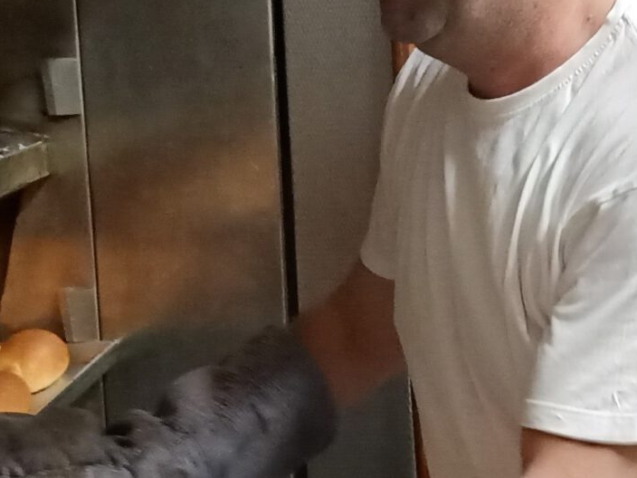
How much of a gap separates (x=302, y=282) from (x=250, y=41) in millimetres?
284

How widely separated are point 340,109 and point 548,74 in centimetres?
53

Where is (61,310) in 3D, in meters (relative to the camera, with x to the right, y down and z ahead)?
(-0.31, 0.09, 1.99)

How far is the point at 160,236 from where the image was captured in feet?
6.43

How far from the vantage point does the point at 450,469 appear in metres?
1.58

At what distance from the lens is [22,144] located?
1912 millimetres

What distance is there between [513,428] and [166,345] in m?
0.61

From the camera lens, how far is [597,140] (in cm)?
134

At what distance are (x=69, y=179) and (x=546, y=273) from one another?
0.79m

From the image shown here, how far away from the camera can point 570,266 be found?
1307 mm

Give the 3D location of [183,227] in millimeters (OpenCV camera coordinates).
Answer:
(-159, -13, 1952)

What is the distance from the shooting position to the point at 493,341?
1.45m

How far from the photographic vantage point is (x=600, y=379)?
4.06 ft

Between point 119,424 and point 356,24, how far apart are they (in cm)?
53

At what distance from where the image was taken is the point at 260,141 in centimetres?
192

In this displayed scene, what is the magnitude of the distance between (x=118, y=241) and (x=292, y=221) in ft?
0.69

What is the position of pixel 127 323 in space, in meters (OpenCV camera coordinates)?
(-0.23, 0.10, 1.98)

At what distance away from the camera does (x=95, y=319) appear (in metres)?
1.98
